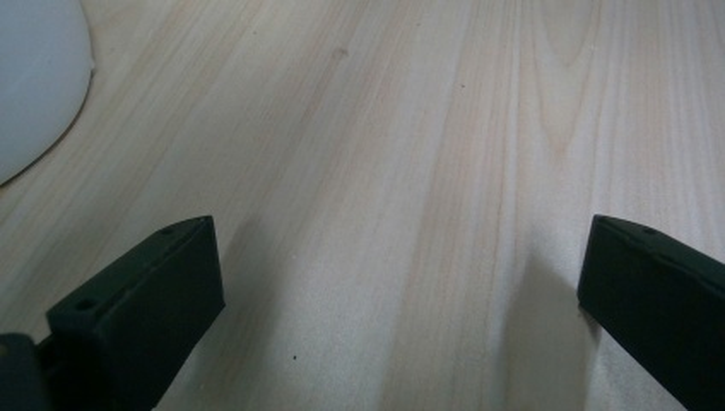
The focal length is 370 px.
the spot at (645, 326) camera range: 0.069 meters
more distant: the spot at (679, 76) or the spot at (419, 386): the spot at (679, 76)
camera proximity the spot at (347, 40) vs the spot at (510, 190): the spot at (510, 190)
